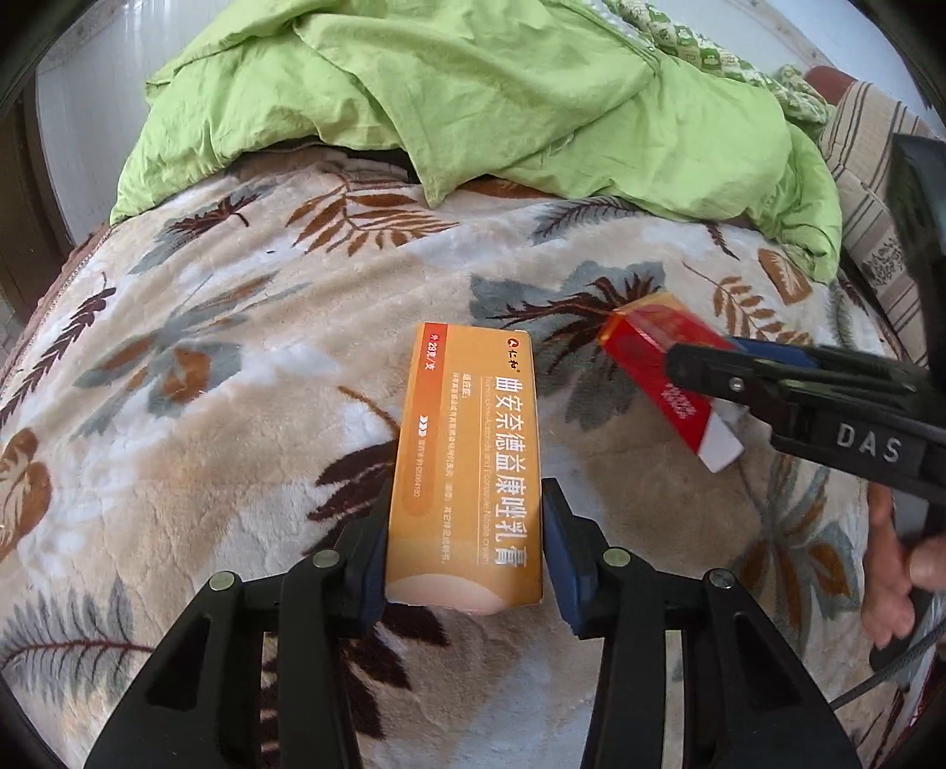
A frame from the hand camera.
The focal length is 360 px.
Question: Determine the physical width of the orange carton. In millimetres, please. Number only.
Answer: 44

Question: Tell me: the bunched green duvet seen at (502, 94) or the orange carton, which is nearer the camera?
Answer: orange carton

